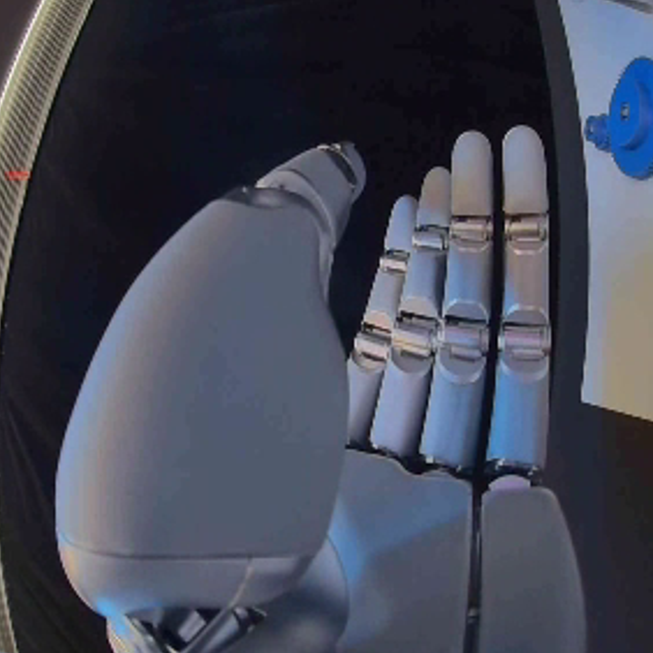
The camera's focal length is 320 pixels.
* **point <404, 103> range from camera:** 52 cm
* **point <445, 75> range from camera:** 49 cm
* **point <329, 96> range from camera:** 56 cm
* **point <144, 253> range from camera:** 69 cm
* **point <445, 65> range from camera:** 49 cm
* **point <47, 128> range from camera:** 87 cm
